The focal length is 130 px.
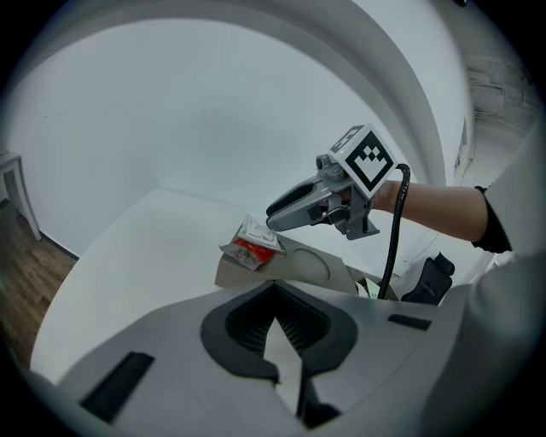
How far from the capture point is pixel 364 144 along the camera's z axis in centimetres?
10.4

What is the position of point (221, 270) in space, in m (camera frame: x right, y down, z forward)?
(-0.071, 0.071, 0.160)

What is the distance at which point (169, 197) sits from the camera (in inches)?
12.68

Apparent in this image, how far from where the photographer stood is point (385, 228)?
0.760 metres

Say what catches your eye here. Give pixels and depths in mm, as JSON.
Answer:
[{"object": "cardboard box", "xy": [310, 264], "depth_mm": 227}, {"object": "red-and-white packet", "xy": [245, 253], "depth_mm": 174}]

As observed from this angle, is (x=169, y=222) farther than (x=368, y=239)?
No

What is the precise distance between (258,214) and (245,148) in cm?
22.4

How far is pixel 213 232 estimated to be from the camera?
289mm

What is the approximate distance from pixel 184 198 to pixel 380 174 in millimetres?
463

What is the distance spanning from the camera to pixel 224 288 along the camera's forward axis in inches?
6.95

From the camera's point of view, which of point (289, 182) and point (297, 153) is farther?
point (289, 182)

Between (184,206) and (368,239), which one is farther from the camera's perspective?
(368,239)

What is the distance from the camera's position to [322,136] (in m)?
0.386

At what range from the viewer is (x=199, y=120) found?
284 millimetres

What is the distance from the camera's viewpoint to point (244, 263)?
0.160 meters

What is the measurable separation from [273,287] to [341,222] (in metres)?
0.124

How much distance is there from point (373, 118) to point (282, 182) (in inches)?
18.97

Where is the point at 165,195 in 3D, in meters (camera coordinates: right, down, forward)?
(-0.330, -0.070, 0.324)
